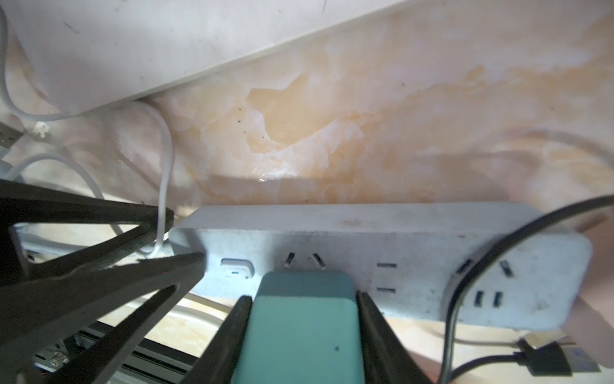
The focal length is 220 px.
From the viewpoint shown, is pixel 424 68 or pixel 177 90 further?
pixel 177 90

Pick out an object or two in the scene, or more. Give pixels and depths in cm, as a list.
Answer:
- grey strip (366,233): 9.3 cm
- teal charger (300,327): 7.6 cm

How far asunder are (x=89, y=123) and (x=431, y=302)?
209mm

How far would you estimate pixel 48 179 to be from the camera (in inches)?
6.01

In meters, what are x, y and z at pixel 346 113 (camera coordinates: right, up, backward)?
(0.019, 0.035, -0.104)

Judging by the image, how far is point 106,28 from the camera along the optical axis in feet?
0.308

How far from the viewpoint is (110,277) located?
7.8 cm

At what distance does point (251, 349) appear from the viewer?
0.072m

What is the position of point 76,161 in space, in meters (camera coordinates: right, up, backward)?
(-0.156, 0.019, -0.142)

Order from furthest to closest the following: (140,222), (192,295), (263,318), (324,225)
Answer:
1. (192,295)
2. (140,222)
3. (324,225)
4. (263,318)

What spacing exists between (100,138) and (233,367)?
0.487 ft

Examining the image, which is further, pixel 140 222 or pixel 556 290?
pixel 140 222

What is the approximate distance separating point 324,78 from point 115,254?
0.144 m

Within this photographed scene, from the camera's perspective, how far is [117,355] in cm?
8.9

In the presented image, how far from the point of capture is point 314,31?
82 mm

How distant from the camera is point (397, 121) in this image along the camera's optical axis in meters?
0.101

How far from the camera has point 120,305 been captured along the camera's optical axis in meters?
0.080

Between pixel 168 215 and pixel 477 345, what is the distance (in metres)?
0.208
